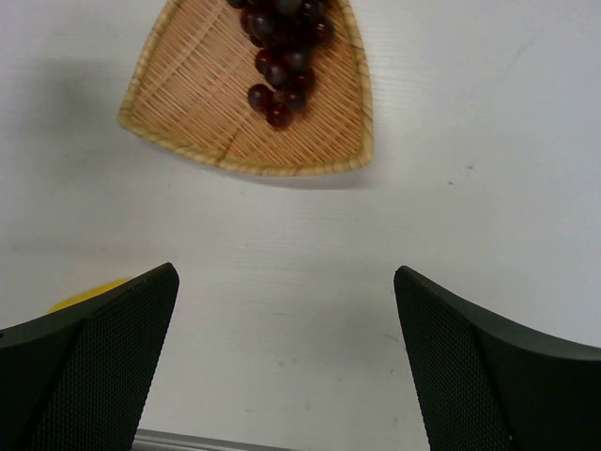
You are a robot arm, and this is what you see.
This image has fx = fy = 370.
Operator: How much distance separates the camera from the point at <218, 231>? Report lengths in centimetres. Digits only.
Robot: 36.9
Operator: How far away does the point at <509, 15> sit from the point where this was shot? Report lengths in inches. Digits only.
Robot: 12.2
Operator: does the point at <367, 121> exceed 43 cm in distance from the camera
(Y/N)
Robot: N
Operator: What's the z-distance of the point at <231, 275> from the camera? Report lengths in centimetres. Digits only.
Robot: 37.5
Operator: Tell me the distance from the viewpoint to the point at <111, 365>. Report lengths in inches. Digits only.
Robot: 3.9
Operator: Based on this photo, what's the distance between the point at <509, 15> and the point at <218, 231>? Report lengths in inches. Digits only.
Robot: 12.8
